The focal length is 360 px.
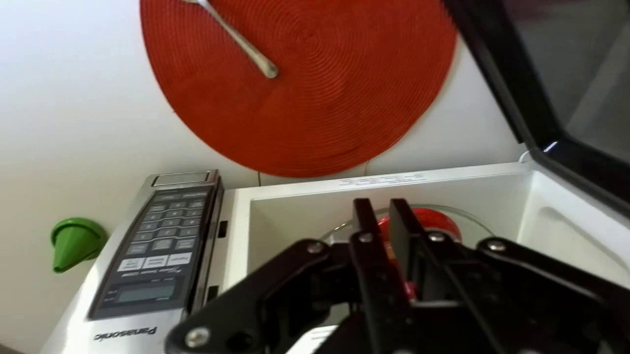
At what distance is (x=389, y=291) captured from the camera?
92 millimetres

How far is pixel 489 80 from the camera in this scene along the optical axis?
0.485m

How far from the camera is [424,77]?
1.561 feet

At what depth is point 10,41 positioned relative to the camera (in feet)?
1.288

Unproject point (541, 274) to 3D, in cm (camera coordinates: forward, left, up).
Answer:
(10.5, -6.5, -2.8)

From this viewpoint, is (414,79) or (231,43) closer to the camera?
(231,43)

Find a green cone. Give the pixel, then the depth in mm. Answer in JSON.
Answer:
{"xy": [78, 243], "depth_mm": 485}

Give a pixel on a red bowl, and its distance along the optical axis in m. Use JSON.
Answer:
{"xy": [438, 221], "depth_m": 0.453}

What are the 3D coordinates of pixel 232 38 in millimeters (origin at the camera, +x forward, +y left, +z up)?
(417, 98, 164)

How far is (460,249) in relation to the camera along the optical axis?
0.402 feet

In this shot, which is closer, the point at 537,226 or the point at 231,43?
the point at 231,43

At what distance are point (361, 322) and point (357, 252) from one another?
31 millimetres

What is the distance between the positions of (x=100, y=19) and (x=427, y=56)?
0.384 metres

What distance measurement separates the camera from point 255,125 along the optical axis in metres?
0.472

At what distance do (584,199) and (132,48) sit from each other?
0.557 m

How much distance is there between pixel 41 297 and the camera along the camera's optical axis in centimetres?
55.3

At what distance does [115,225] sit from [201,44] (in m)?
0.285

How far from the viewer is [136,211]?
382 mm

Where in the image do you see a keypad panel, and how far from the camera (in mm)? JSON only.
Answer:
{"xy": [165, 236], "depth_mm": 341}

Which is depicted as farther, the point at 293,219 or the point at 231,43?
the point at 293,219
